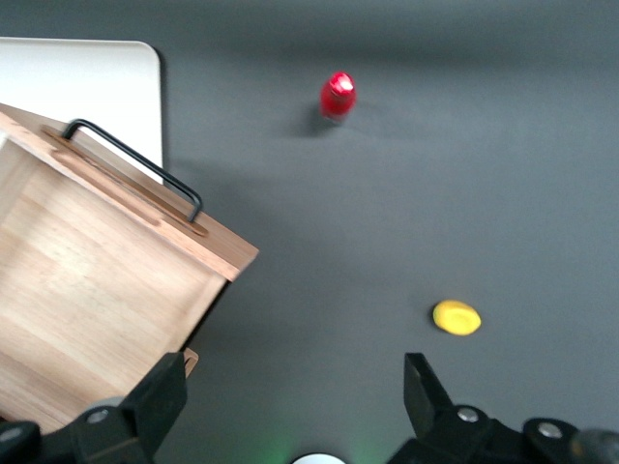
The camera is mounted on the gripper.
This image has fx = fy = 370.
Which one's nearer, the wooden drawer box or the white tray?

The wooden drawer box.

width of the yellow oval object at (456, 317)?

About 7.9 cm.

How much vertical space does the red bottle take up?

About 18.7 cm.

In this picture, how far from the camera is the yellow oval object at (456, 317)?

About 65.7 cm.

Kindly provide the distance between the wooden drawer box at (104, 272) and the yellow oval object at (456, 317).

About 55.8 cm.

